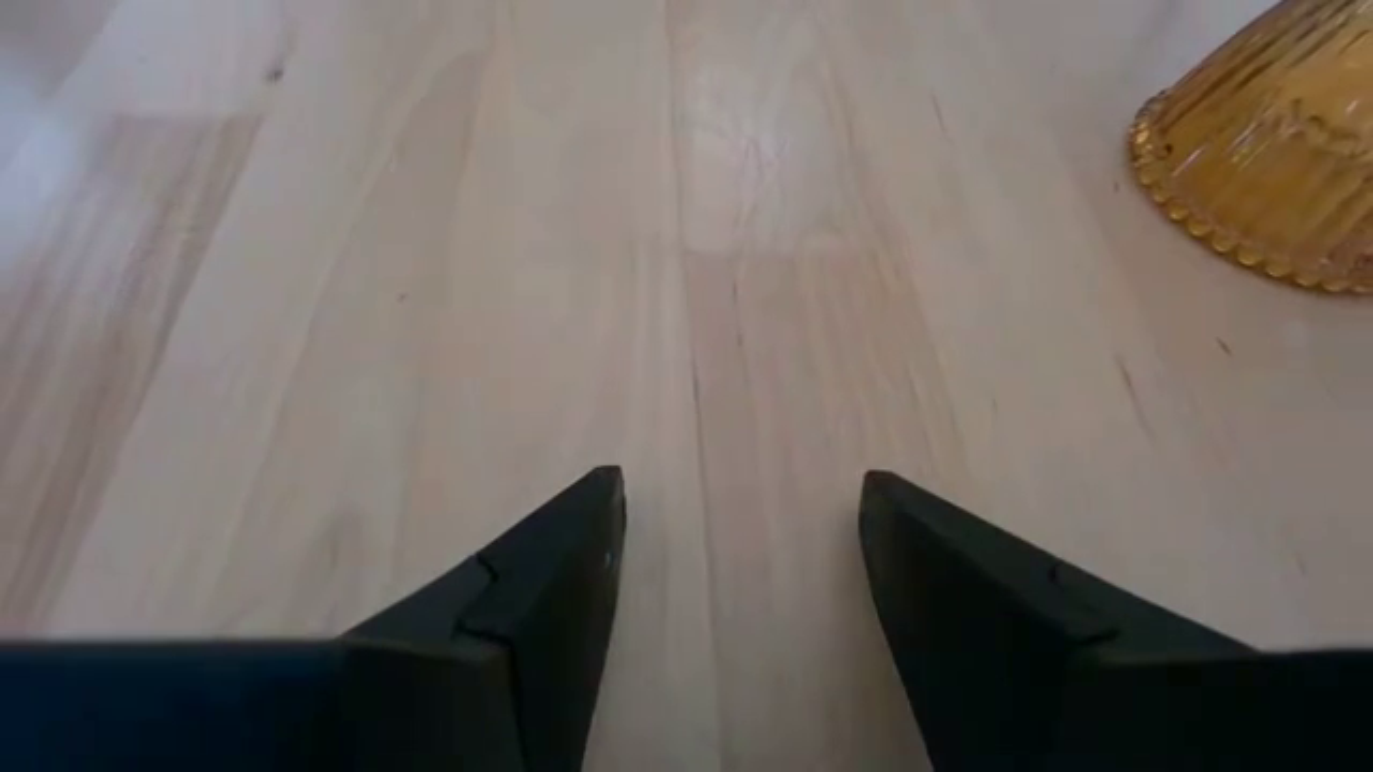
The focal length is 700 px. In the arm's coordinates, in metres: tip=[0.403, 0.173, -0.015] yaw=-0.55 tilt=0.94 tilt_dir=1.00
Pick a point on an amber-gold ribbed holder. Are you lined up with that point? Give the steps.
Amber-gold ribbed holder: pixel (1251, 140)
Where the gripper would land if lowered straight down: (749, 518)
Offset right in the picture: about 0.108 m
Offset up in the picture: about 0.080 m
Picture right, in the arm's axes = (cos(yaw), sin(yaw)) = (cos(-0.55), sin(-0.55)) = (0.853, -0.523)
Picture up, in the arm's axes = (-sin(yaw), cos(yaw)) = (0.523, 0.853)
Move = offset right * picture right + offset up * picture up = 0.108 * (0.853, -0.523) + 0.080 * (0.523, 0.853) = (0.134, 0.012) m
New position = tip + move = (0.403, 0.173) + (0.134, 0.012) = (0.537, 0.185) m
Distance to move = sqrt(0.134^2 + 0.012^2) = 0.135 m
Lined up (within 0.02 m)? 0.135 >= 0.02, so no
